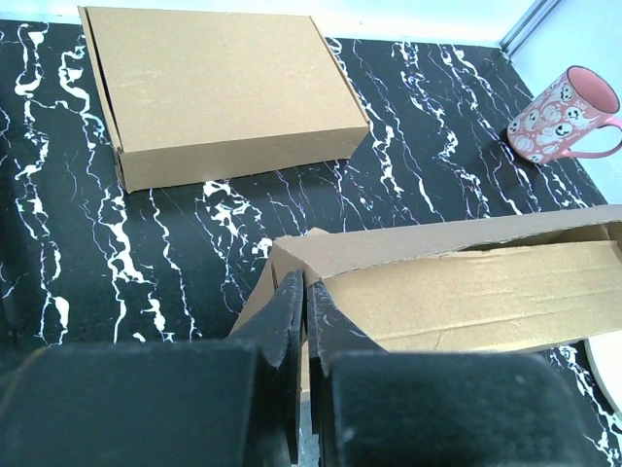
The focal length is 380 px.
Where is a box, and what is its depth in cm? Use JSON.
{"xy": [212, 96], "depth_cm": 36.9}
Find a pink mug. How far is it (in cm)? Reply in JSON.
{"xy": [579, 104], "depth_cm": 49.1}
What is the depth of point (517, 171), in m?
0.569
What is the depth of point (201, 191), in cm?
38.9
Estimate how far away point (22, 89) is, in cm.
37.7
